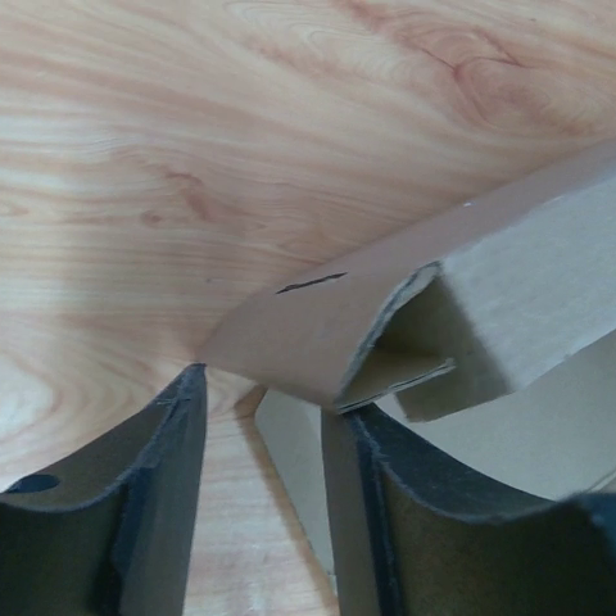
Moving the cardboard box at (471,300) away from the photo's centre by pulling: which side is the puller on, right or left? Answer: Right.
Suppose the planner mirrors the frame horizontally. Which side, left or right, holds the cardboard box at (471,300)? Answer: Left.
